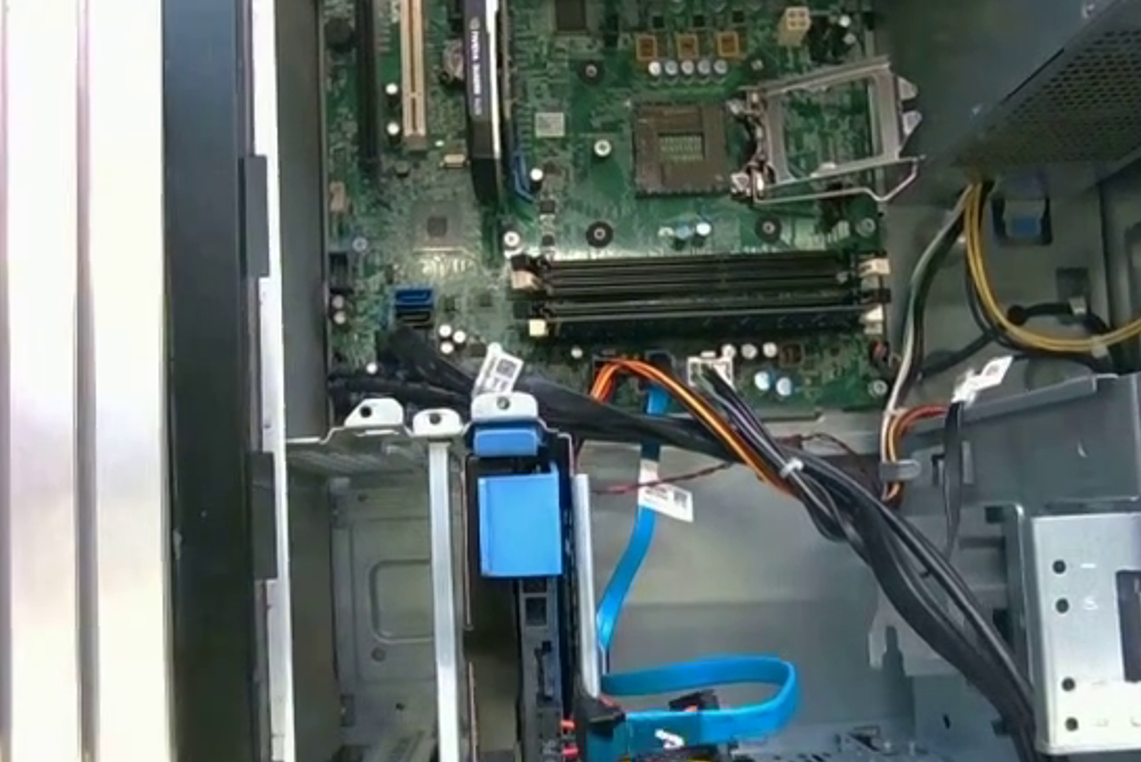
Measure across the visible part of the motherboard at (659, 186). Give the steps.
Physical size ≈ 23.7 cm
Edges: (328, 186), (868, 186)
Size in pixels = 868 - 328 = 540 px
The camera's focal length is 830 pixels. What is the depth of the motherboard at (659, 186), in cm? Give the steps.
Distance from the camera = focal length · physical size / size in pixels = 830 · 23.7 / 540 = 36.4 cm
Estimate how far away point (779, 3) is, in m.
0.372
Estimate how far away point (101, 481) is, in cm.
37.9
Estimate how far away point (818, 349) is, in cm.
36.4
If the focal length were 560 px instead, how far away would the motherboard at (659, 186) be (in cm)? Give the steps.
Distance from the camera = focal length · physical size / size in pixels = 560 · 23.7 / 540 = 24.6 cm
